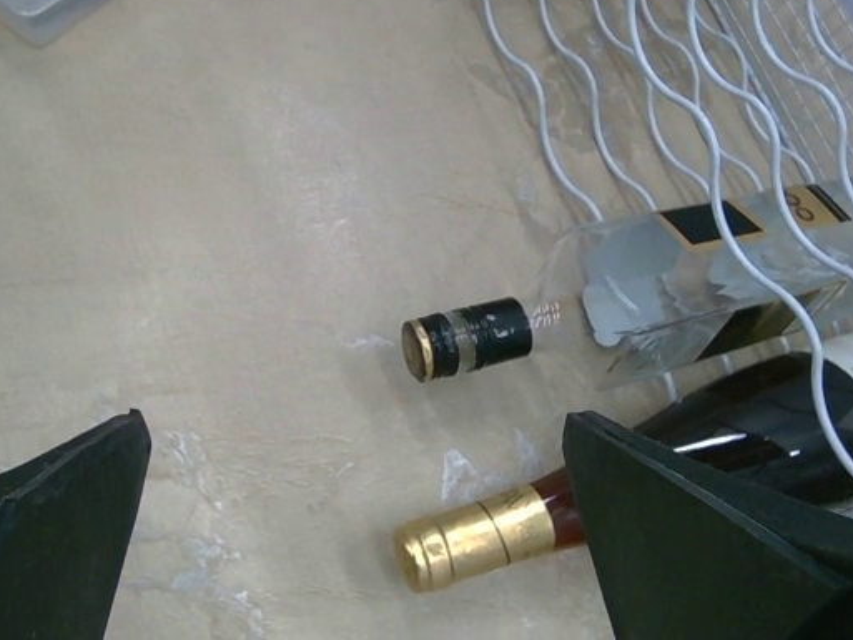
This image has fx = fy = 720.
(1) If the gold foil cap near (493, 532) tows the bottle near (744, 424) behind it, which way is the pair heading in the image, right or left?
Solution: left
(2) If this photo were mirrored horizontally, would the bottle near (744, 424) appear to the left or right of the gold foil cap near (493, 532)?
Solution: left
